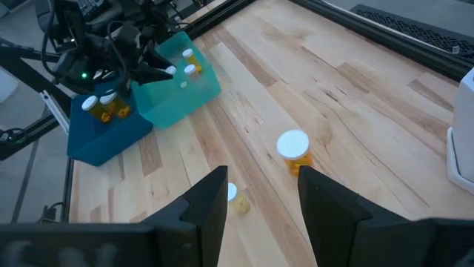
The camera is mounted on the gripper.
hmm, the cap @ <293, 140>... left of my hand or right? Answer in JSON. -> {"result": "right"}
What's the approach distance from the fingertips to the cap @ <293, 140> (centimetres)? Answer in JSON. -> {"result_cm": 21.8}
